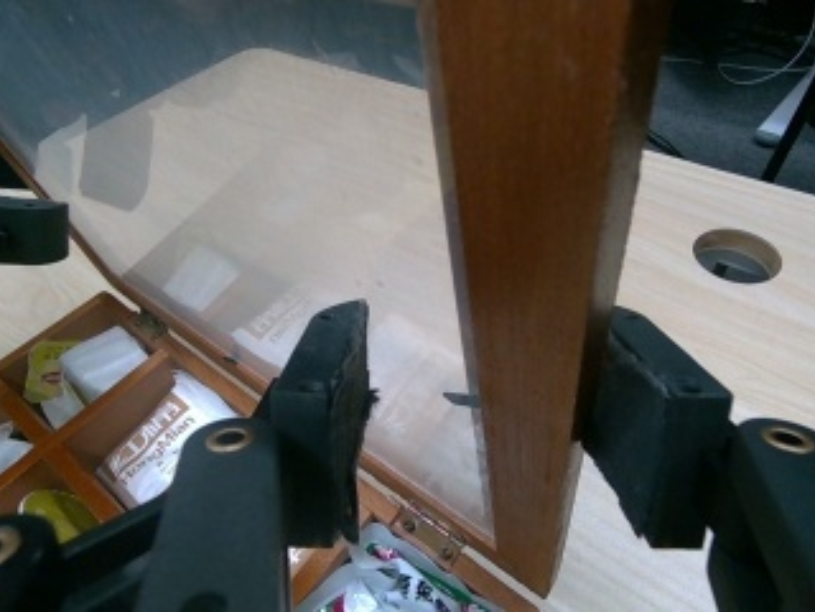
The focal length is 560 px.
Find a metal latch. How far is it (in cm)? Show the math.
Location: (416, 526)
Edges: (397, 515), (457, 555)
Apparent size = sqrt((457 - 397)^2 + (555 - 515)^2) = 72 px
Physical size ≈ 2.4 cm
Distance from the camera = focal length * physical size / apparent size = 560 * 2.4 / 72 = 18.7 cm
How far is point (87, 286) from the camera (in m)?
0.370
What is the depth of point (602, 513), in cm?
24.1
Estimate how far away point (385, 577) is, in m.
0.188
